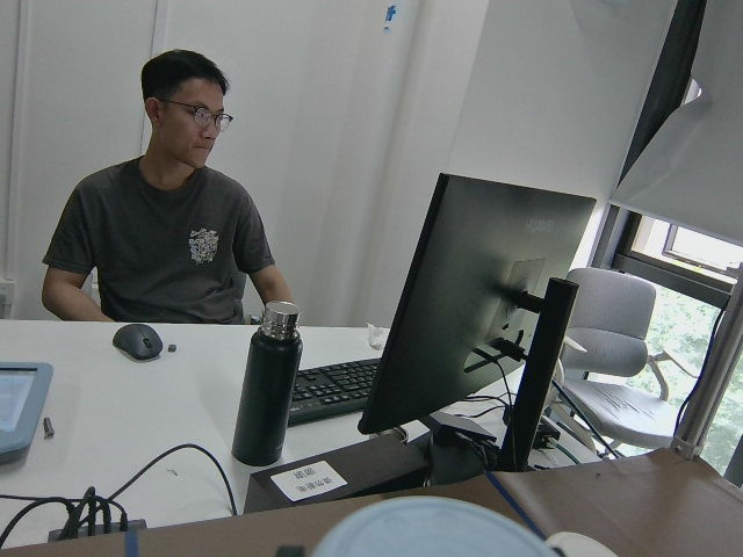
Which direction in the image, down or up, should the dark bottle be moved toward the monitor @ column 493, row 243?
up
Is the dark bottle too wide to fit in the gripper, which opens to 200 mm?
no
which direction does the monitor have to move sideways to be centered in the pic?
left
